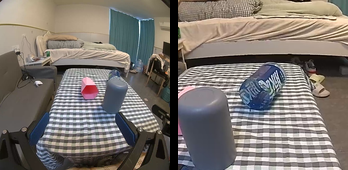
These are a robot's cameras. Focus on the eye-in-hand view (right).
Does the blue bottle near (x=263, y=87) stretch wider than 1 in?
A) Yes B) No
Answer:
A
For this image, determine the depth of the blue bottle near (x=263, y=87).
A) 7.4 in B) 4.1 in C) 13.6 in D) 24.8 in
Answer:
C
